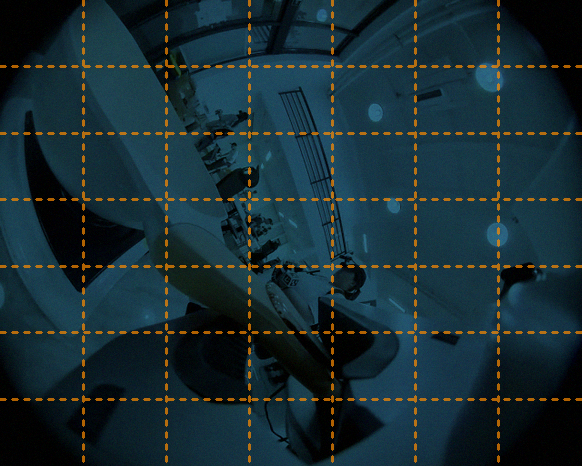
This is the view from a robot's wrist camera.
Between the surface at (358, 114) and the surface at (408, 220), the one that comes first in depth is the surface at (358, 114).
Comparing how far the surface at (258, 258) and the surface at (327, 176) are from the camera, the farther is the surface at (327, 176).
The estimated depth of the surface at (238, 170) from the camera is 0.85 meters.
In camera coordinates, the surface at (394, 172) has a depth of 3.65 meters.
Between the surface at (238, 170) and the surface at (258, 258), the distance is 2.83 meters.
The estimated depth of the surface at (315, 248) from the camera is 4.64 meters.
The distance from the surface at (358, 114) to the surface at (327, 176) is 2.40 meters.
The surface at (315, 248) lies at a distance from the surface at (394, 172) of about 3.72 meters.
